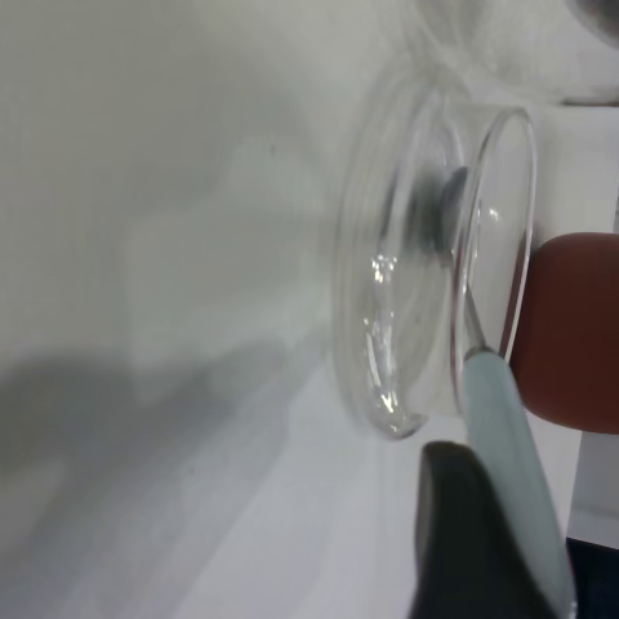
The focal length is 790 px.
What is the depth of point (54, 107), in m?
0.09
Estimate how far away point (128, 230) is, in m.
0.10
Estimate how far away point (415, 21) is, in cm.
18.6
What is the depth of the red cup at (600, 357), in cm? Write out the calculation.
Physical span ~ 9.0 cm
Endpoints: (600, 234), (600, 432)
Span in pixels = 432 - 234 = 198 px
Depth = focal length * physical span / span in pixels = 790 * 9.0 / 198 = 35.9 cm
